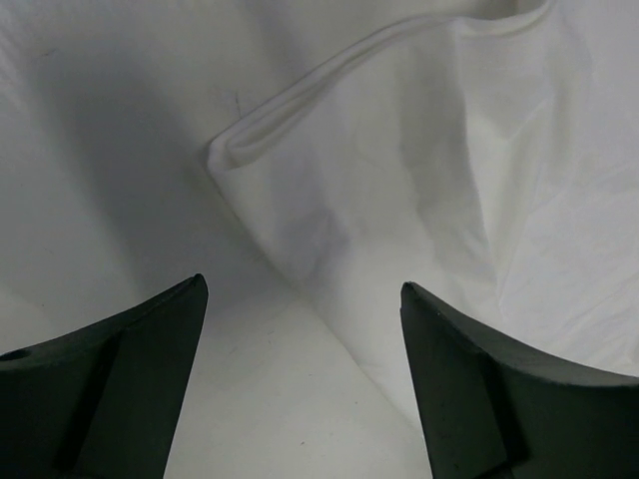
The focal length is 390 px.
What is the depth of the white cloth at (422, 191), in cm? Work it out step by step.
Actual size ~ 18.0 cm
Edge pixels: (302, 292), (585, 56)
Size in the image = sqrt((585 - 302)**2 + (292 - 56)**2) = 368 px
Distance = focal length * actual size / size in the image = 390 * 18.0 / 368 = 19.1 cm
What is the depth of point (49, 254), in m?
0.141
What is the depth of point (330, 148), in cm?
16.2
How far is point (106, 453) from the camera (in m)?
0.082
